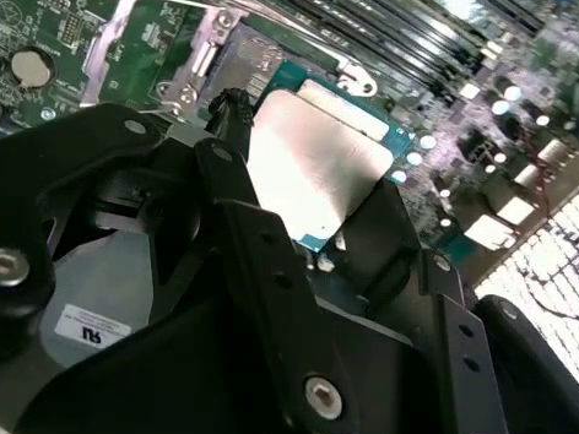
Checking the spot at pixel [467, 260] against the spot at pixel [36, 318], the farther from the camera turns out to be the spot at pixel [467, 260].
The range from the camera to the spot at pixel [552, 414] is 0.096 m.
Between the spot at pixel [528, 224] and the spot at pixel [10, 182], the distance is 0.270 m.
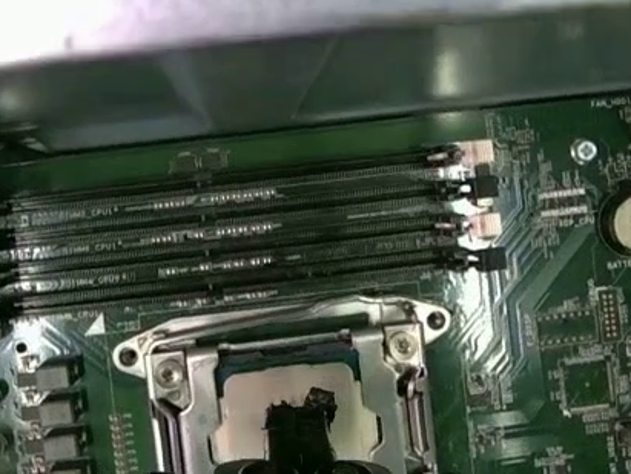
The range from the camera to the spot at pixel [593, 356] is 0.202 m.
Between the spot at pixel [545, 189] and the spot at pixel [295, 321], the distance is 0.088 m.
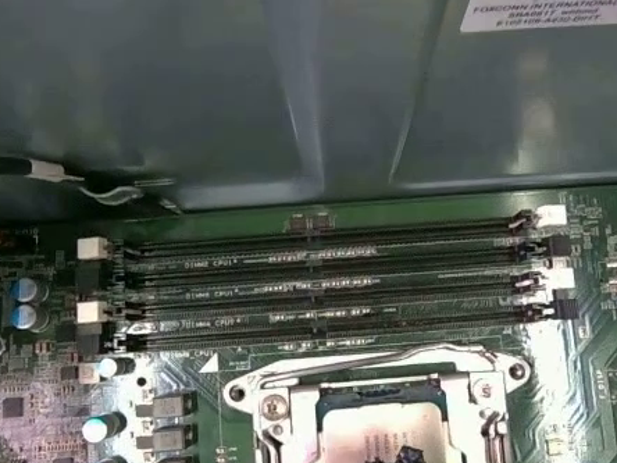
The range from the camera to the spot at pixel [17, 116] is 0.128 m.
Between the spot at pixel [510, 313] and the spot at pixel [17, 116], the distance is 0.153 m.
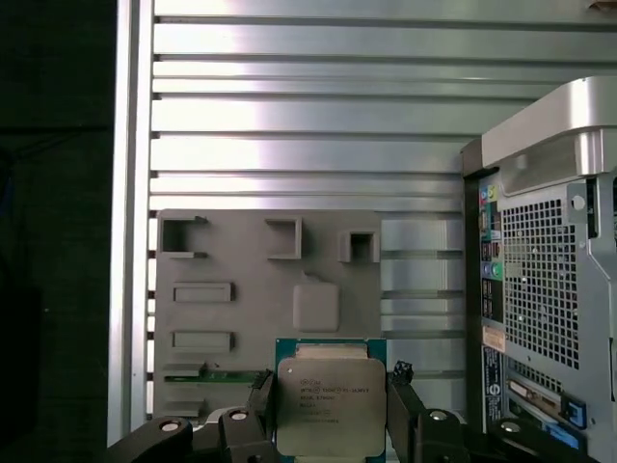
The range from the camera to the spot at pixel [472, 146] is 0.350 m.
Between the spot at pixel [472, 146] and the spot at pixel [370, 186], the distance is 0.101 m.
